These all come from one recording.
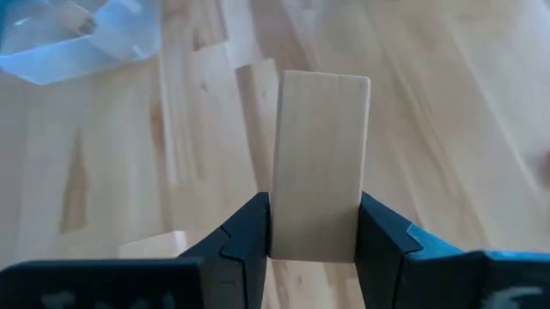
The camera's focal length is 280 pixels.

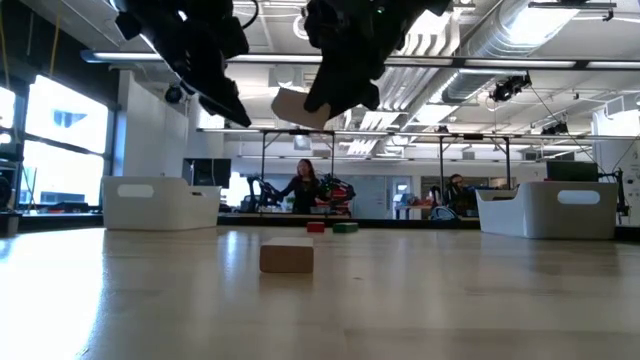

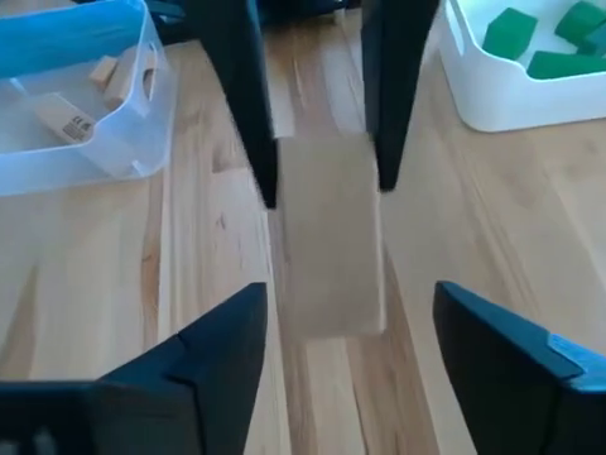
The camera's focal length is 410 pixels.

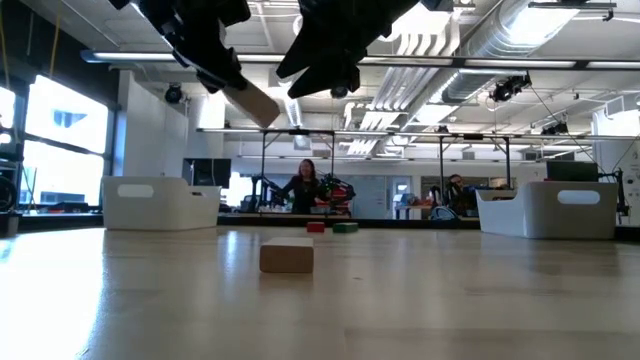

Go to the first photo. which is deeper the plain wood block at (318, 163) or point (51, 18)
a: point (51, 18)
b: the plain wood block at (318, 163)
a
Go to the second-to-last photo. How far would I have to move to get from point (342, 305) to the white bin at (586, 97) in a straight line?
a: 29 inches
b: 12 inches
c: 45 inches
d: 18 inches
b
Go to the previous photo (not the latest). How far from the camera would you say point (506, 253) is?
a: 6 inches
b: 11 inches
b
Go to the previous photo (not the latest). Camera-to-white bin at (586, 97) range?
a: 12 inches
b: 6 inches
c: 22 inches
a
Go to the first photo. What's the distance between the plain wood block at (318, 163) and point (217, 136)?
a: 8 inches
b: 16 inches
a
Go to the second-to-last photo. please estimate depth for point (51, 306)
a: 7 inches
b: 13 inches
b
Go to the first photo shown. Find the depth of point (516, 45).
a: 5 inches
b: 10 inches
b
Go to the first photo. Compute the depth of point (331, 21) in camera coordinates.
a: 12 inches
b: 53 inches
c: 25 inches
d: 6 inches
a
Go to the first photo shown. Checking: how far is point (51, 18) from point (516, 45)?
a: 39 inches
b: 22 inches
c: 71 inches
b
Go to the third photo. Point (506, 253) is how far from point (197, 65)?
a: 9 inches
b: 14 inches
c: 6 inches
b
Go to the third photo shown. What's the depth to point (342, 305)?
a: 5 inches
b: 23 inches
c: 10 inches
a
